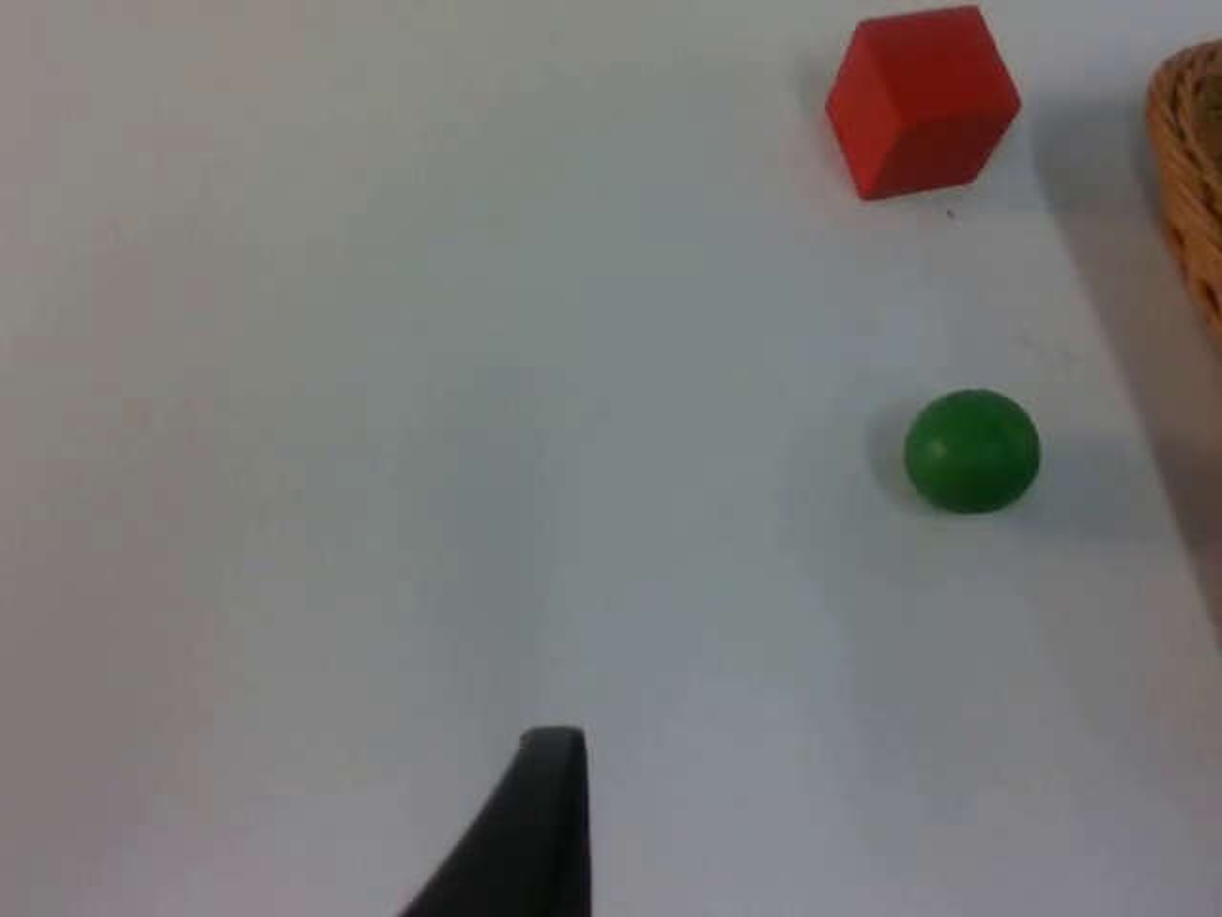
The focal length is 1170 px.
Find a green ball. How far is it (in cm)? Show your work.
Location: (970, 451)
Edges: (903, 457), (1040, 446)
Size in pixels = sqrt((1040 - 903)**2 + (457 - 446)**2) = 137 px
Actual size ~ 4.4 cm
Depth = focal length * actual size / size in pixels = 1170 * 4.4 / 137 = 37.6 cm
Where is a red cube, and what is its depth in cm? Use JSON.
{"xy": [923, 100], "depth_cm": 42.4}
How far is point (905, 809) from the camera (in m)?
0.377
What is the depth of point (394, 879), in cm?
35.4
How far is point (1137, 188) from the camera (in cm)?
47.9
